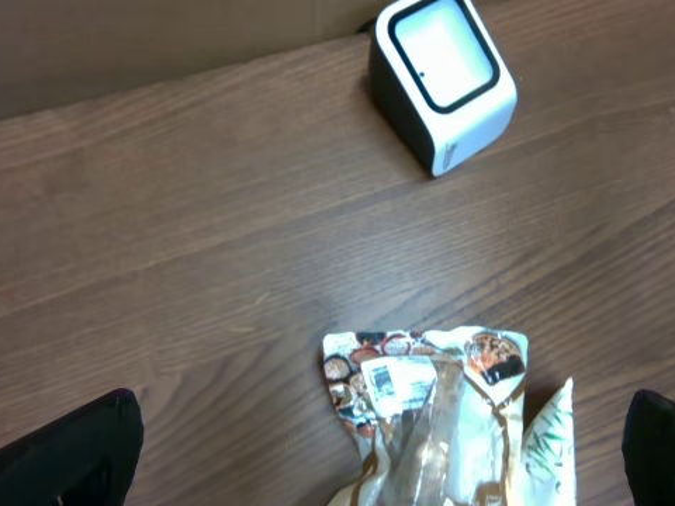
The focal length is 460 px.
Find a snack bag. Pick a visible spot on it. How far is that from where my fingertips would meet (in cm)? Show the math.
Where the fingertips would meet: pixel (371, 416), depth ≈ 9.5 cm
Snack bag: pixel (425, 387), depth ≈ 31.3 cm
Forward = object depth − fingertip depth = 31.3 − 9.5 = 21.8 cm
Right of the fingertips ≈ 3.5 cm
Down from the fingertips ≈ 5.7 cm
Total distance = √(forward² + right² + down²) = √(21.8² + 3.5² + 5.7²) = 22.8 cm
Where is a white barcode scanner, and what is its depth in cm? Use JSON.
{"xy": [445, 92], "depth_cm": 35.1}
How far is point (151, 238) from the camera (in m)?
0.369
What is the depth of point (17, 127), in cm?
38.5
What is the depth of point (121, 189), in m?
0.378
